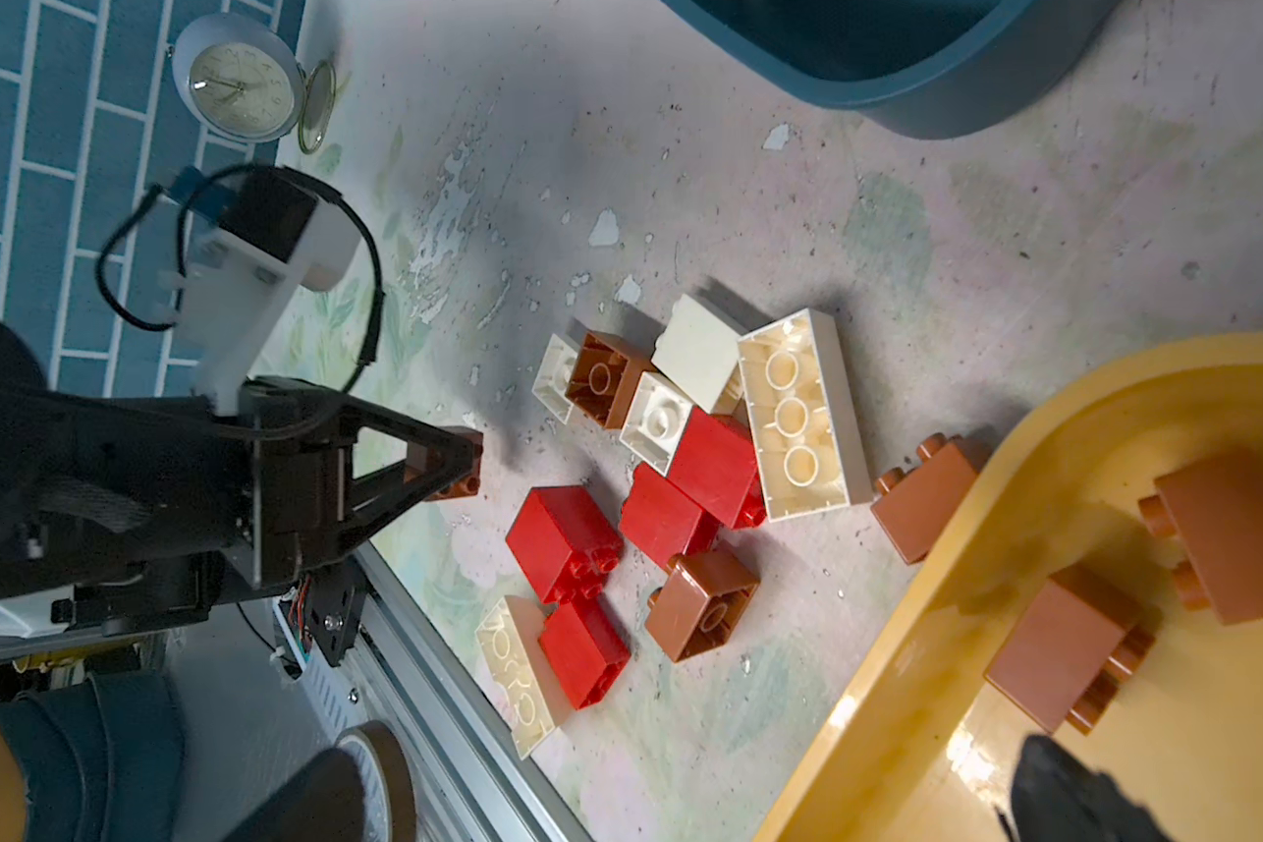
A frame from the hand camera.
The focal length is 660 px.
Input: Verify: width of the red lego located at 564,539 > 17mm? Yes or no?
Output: yes
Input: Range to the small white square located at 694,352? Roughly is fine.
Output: 267mm
